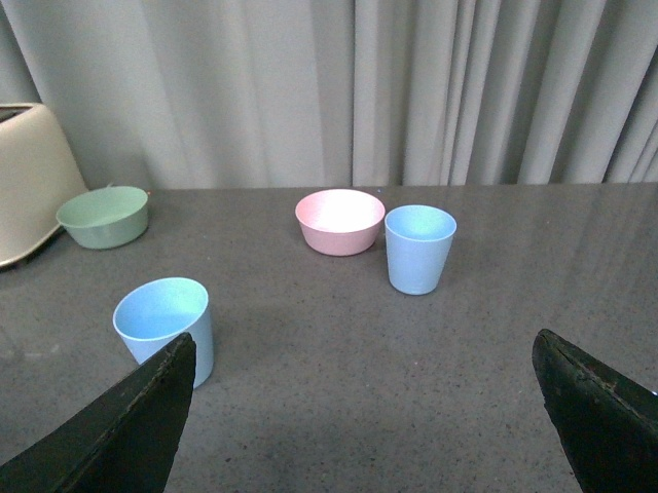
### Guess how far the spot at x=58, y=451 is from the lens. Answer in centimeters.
6.2 centimeters

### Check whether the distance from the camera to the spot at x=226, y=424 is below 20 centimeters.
no

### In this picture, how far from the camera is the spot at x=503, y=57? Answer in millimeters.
613 millimeters

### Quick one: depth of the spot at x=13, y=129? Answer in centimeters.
53.5 centimeters

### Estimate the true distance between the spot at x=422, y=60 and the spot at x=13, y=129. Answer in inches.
22.5 inches

